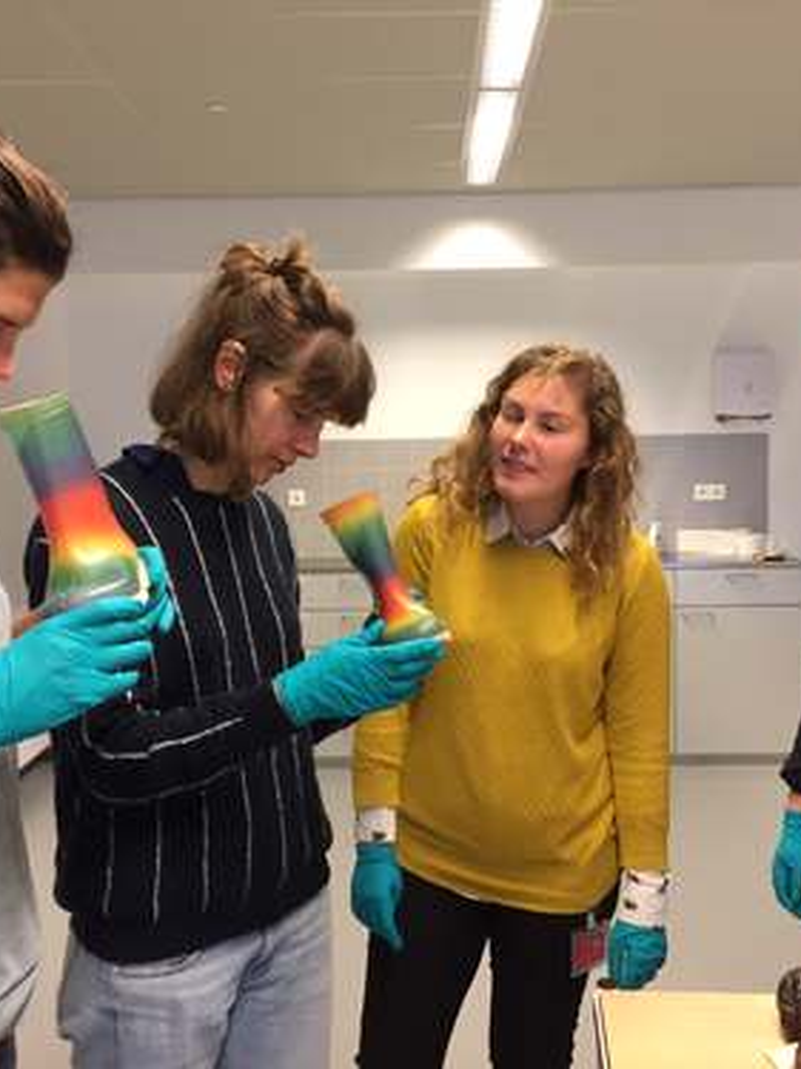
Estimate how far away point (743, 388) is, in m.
5.32
